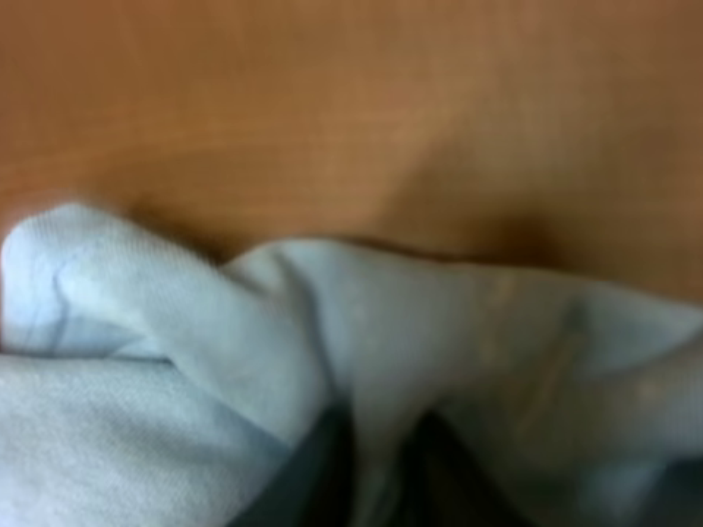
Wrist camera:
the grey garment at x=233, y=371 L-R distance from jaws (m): 0.031 to the left
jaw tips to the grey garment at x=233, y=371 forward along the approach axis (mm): 8
